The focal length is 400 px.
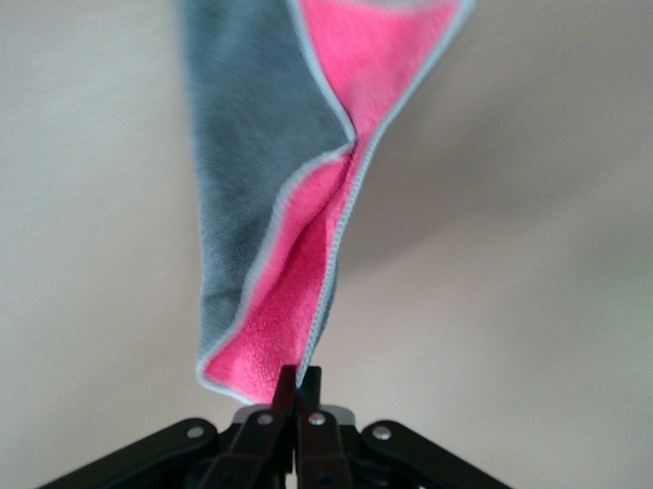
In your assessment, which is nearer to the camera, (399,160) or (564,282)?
(399,160)

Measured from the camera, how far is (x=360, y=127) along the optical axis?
9.45 inches

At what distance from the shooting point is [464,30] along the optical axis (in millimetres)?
240

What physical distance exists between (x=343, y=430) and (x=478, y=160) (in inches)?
8.56

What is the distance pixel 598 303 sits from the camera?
337mm

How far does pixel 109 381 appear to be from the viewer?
0.316 m

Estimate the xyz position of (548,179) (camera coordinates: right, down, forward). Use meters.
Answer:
(0.160, -0.049, 0.286)

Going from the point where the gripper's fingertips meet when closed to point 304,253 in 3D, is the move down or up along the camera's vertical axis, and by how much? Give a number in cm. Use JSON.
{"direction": "up", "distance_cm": 5.6}

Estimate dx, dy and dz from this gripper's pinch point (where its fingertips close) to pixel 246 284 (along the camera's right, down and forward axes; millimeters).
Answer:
(-41, -36, 82)

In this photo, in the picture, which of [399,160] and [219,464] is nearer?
[219,464]

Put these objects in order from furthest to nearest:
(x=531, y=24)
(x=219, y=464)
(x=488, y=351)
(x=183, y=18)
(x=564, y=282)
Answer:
(x=488, y=351) → (x=564, y=282) → (x=531, y=24) → (x=183, y=18) → (x=219, y=464)

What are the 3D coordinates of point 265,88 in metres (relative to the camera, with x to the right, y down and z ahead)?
(-0.038, -0.096, 0.239)

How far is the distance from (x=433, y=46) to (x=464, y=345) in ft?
0.782

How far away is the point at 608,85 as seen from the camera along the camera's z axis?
263 mm

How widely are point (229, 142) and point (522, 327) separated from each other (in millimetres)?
282

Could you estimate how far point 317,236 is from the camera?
0.757 ft

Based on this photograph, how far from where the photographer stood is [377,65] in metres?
0.234

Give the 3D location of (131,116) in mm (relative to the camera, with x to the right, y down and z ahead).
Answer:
(-121, -79, 240)

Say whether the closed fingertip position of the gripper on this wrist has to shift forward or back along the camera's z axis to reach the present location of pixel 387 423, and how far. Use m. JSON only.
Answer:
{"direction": "back", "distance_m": 0.052}

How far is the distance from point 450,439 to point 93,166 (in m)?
0.387

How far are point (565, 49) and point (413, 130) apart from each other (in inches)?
4.28

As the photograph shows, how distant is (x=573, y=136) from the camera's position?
27.5 cm

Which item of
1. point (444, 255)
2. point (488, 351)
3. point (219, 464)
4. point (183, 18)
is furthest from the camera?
point (488, 351)

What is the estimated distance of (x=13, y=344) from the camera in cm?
29.5

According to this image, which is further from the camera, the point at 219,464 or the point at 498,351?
the point at 498,351

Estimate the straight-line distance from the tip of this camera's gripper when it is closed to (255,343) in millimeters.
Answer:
66

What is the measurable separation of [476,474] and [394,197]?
0.205m
